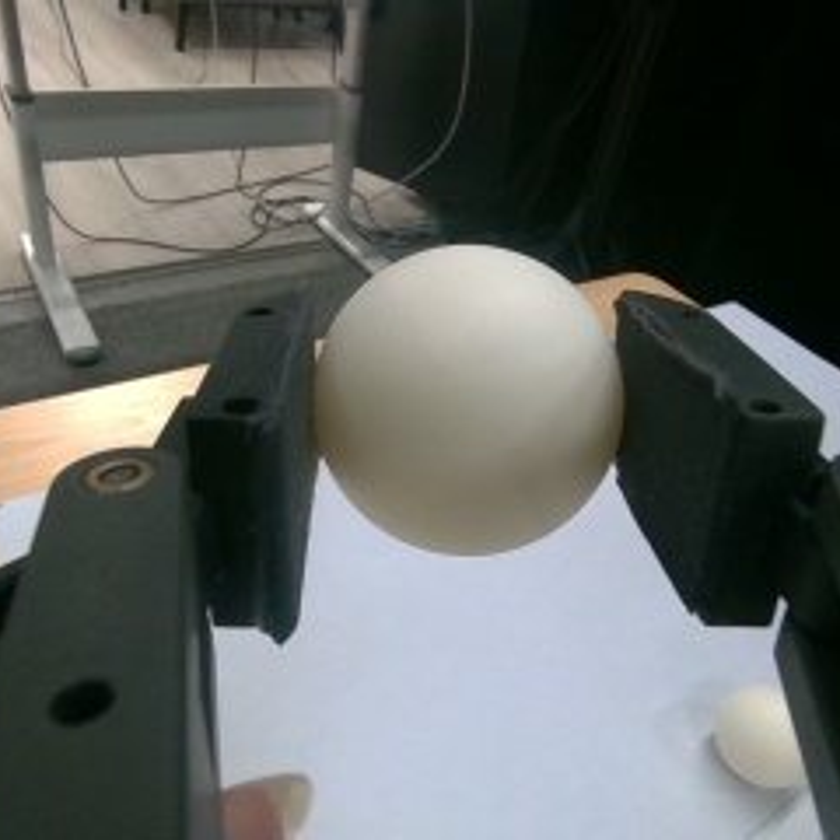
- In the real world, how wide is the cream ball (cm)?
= 4.4
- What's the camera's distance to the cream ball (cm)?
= 10.1
